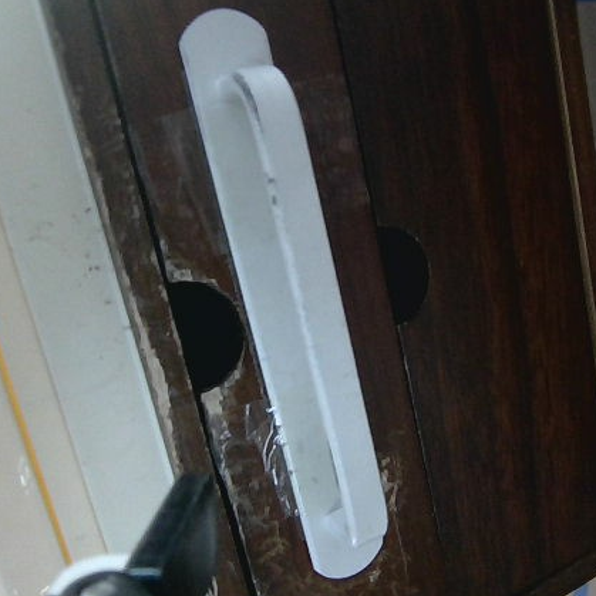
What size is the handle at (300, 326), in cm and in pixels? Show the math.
Actual span ~ 20.2 cm
Edge pixels: (222, 11), (361, 568)
Span in the image = sqrt((361 - 222)**2 + (568 - 11)**2) = 574 px
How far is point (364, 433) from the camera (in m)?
0.215
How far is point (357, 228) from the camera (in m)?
0.244
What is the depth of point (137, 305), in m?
0.211
